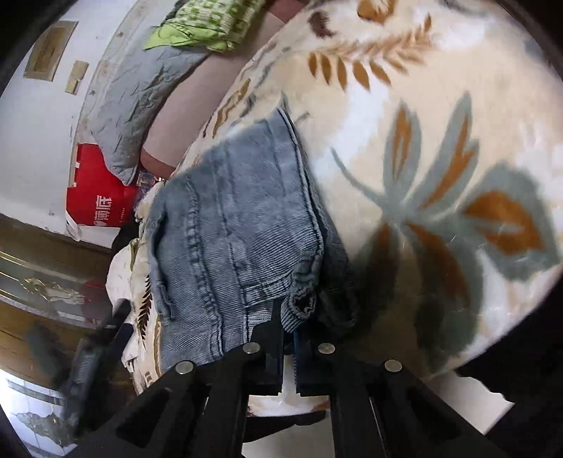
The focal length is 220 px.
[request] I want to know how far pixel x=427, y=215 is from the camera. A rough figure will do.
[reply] 91 mm
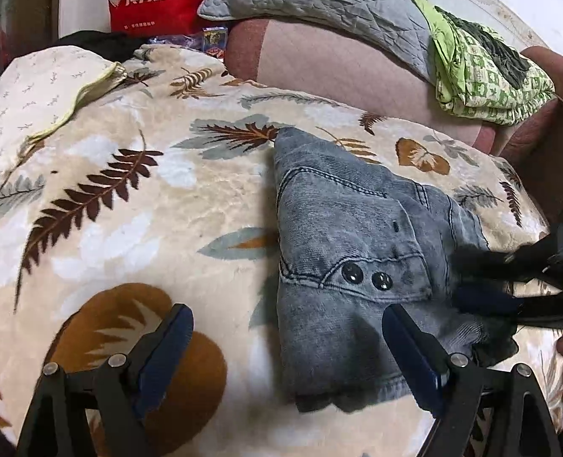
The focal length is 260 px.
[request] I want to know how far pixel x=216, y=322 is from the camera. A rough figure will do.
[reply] 155 mm
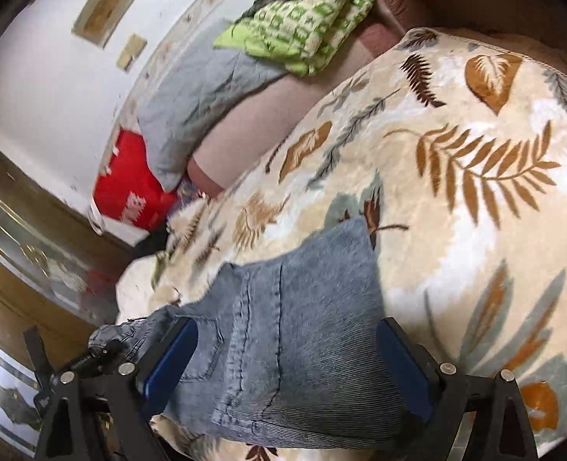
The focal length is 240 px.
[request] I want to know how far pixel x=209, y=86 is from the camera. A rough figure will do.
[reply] 563 mm
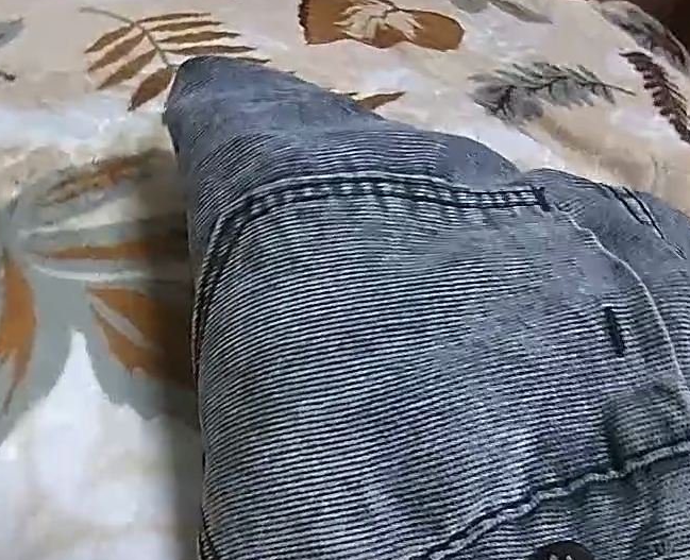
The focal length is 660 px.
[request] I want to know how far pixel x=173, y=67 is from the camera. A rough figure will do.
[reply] 322 mm
